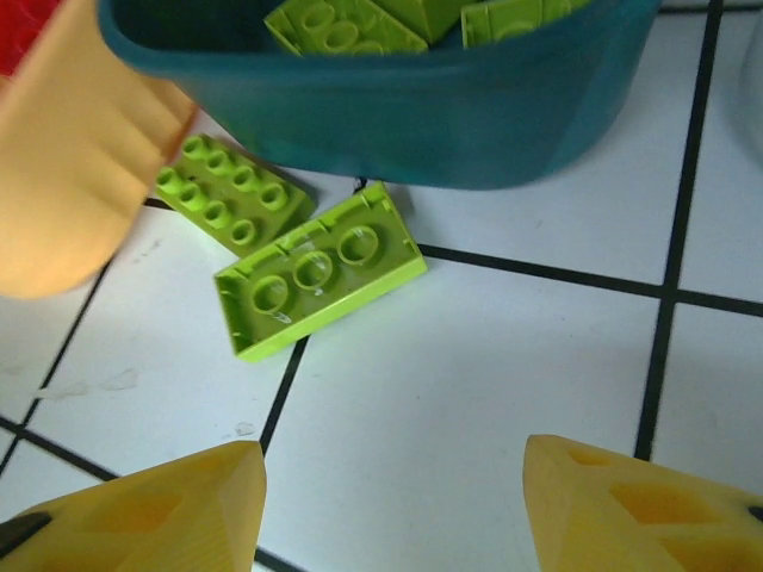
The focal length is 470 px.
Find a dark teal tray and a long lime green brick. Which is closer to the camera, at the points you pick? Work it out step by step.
Dark teal tray: at (496, 116), depth ≈ 10.4 cm
Long lime green brick: at (355, 253), depth ≈ 14.7 cm
Depths: 10.4 < 14.7
Closer to the camera: dark teal tray
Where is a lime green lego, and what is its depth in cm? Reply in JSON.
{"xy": [308, 26], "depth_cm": 17.3}
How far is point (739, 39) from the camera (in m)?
0.144
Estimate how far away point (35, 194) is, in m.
0.148
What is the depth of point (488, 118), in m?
0.105
